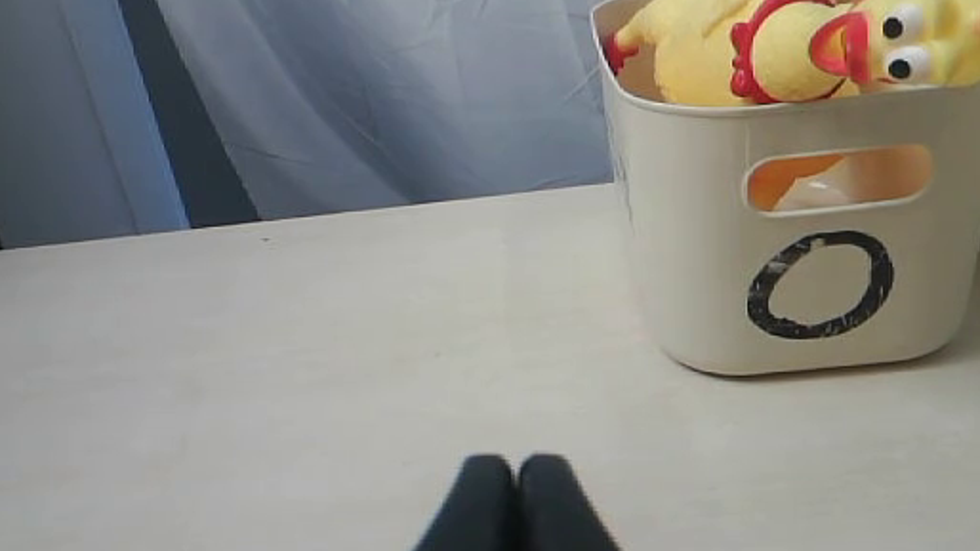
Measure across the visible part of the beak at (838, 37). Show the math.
True size ≈ 1.7 cm
Endpoints: (838, 16), (838, 75)
Size in the image = 75 − 16 = 59 px
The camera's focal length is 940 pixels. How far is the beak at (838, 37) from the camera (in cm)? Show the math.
Distance = focal length × true size ÷ size in the image = 940 × 1.7 ÷ 59 = 27.1 cm
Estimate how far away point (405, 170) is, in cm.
93.7
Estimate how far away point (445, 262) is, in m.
0.612
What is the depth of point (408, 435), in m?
0.453
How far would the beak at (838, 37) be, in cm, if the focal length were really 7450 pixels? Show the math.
Distance = focal length × true size ÷ size in the image = 7450 × 1.7 ÷ 59 = 214.7 cm
